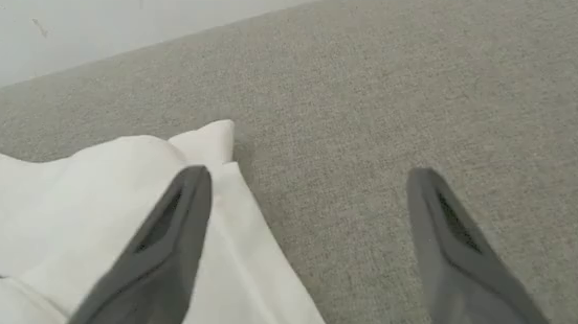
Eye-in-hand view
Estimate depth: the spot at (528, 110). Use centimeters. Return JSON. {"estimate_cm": 22.2}
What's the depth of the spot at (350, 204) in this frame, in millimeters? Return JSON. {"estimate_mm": 204}
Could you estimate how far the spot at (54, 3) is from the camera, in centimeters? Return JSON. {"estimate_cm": 50.5}
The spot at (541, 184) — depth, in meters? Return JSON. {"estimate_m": 0.190}
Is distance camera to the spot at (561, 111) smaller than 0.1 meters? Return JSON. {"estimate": false}
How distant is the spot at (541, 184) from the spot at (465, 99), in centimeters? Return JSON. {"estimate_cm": 6.2}
